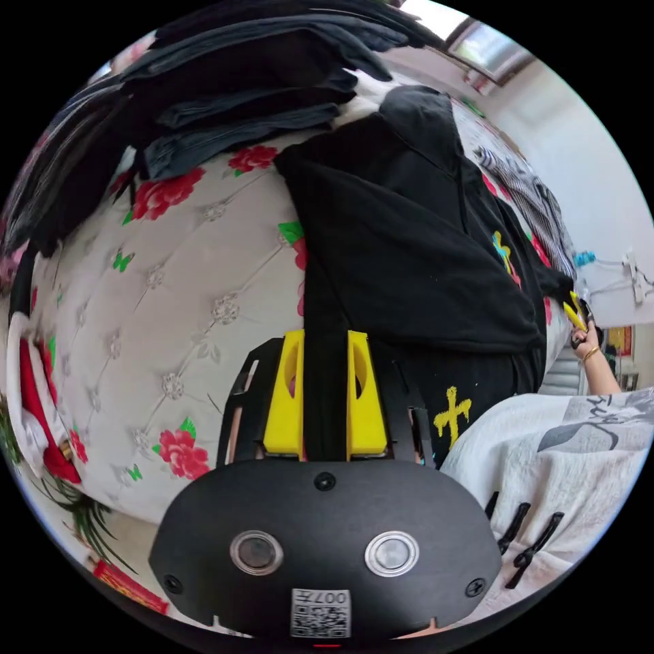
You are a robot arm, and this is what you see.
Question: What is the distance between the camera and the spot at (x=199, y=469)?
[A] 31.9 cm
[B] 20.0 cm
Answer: [B] 20.0 cm

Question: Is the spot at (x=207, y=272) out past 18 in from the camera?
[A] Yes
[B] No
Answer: [B] No

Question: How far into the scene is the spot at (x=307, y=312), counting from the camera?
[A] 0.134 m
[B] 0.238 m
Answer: [B] 0.238 m

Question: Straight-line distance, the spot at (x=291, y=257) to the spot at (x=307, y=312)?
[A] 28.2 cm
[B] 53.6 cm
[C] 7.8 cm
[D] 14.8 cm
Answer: [C] 7.8 cm

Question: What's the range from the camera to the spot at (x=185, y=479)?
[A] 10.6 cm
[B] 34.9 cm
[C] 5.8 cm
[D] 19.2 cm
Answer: [D] 19.2 cm

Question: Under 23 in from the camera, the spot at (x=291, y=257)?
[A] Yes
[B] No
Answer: [A] Yes

